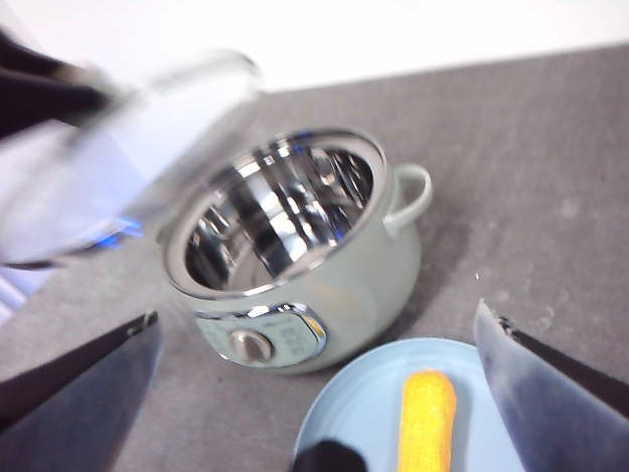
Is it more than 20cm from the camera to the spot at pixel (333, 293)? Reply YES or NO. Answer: YES
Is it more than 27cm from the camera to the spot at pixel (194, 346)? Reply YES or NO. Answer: YES
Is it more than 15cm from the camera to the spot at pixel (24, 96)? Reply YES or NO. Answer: YES
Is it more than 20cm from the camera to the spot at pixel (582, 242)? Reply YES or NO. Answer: YES
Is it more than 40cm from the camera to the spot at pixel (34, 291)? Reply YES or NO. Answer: YES
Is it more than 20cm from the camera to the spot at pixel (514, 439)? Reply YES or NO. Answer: NO
